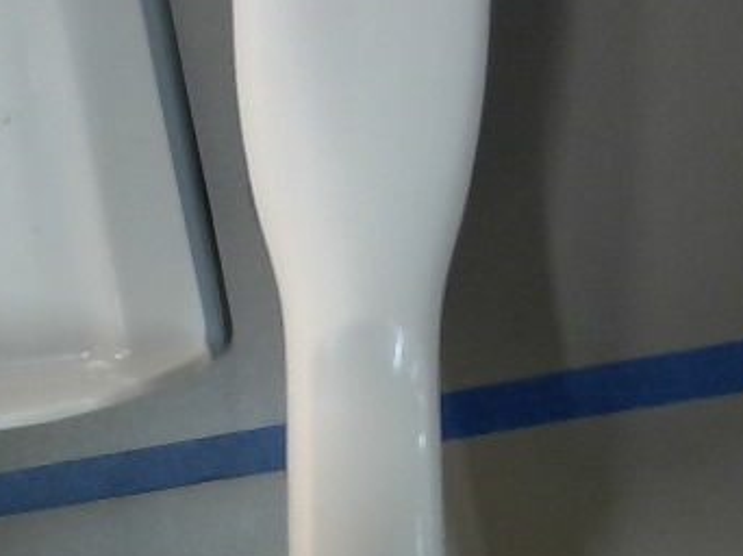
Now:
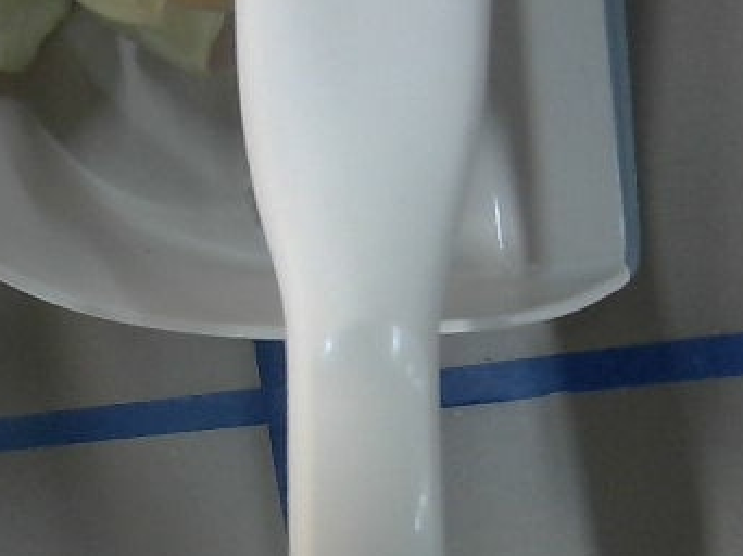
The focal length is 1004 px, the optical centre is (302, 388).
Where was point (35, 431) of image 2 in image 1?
out of view
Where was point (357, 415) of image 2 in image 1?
moved
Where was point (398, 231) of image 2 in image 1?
moved
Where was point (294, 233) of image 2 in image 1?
moved
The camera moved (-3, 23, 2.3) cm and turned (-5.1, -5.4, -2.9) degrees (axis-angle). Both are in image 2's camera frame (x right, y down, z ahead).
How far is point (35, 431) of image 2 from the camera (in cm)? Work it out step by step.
In image 1: out of view, so can't triangulate
Depth ≈ 29.0 cm
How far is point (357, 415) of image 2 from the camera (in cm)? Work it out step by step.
In image 1: it moved, so can't triangulate
Depth ≈ 15.1 cm
